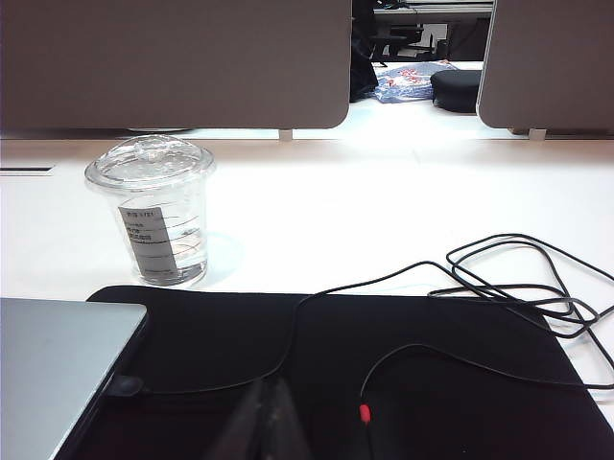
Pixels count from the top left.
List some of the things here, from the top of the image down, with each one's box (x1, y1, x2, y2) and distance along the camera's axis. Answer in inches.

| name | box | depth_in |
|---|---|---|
| gray desk divider | [1, 0, 351, 130] | 25.6 |
| clear plastic bag | [374, 61, 457, 104] | 38.9 |
| black pouch | [431, 70, 482, 113] | 33.0 |
| clear plastic cup | [85, 134, 215, 286] | 12.3 |
| black desk mat | [76, 287, 614, 460] | 10.2 |
| silver laptop | [0, 298, 146, 460] | 10.8 |

